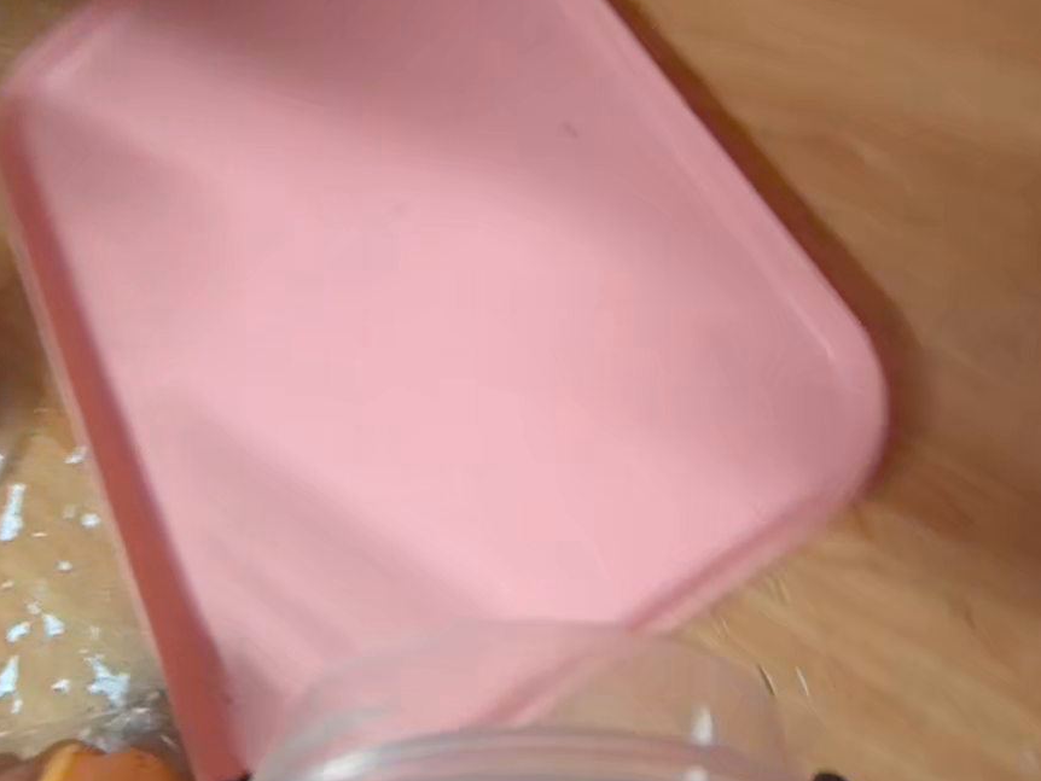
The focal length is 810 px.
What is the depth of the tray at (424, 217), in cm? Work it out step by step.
Actual span ≈ 23.8 cm
Opposite edges: (53, 356), (706, 126)
Span in the image = √((706 − 53)² + (356 − 126)²) = 692 px
Distance from the camera = focal length × actual span / span in the image = 810 × 23.8 / 692 = 27.9 cm
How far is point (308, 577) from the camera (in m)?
0.251
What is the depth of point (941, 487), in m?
0.204
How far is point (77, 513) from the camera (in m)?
0.288
